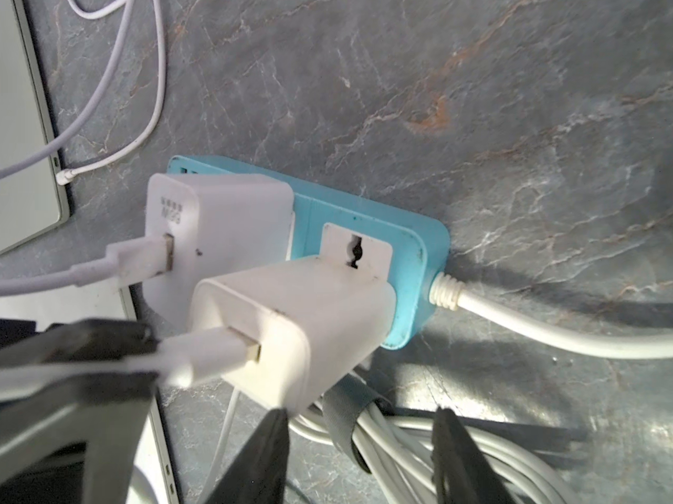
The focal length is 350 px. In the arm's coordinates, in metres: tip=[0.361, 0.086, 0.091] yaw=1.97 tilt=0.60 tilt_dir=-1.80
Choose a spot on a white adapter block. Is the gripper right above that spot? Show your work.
White adapter block: at (309, 306)
Spot straight below the gripper: (440, 328)
Gap right in the image ≈ -0.017 m
Gap up in the image ≈ 0.029 m
Image right, in the arm's axes = (cos(yaw), sin(yaw)) = (cos(1.97), sin(1.97)) = (-0.389, 0.921)
Image up, in the arm's axes = (-sin(yaw), cos(yaw)) = (-0.921, -0.389)
Move = gap right × image right + gap up × image up = -0.017 × (-0.389, 0.921) + 0.029 × (-0.921, -0.389) = (-0.020, -0.027) m
Goal = tip + move = (0.361, 0.086) + (-0.020, -0.027) = (0.341, 0.059) m
Length of the move = √((-0.020)² + (-0.027)²) = 0.034 m
Lined up (within 0.02 m)? 0.034 ≥ 0.02, so no
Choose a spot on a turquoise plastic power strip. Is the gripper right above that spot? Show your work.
Turquoise plastic power strip: at (414, 234)
Spot straight below the gripper: (440, 328)
Gap right in the image ≈ -0.002 m
Gap up in the image ≈ 0.046 m
Image right, in the arm's axes = (cos(yaw), sin(yaw)) = (cos(1.97), sin(1.97)) = (-0.389, 0.921)
Image up, in the arm's axes = (-sin(yaw), cos(yaw)) = (-0.921, -0.389)
Move = gap right × image right + gap up × image up = -0.002 × (-0.389, 0.921) + 0.046 × (-0.921, -0.389) = (-0.042, -0.020) m
Goal = tip + move = (0.361, 0.086) + (-0.042, -0.020) = (0.319, 0.066) m
Length of the move = √((-0.042)² + (-0.020)²) = 0.047 m
Lined up (within 0.02 m)? 0.047 ≥ 0.02, so no
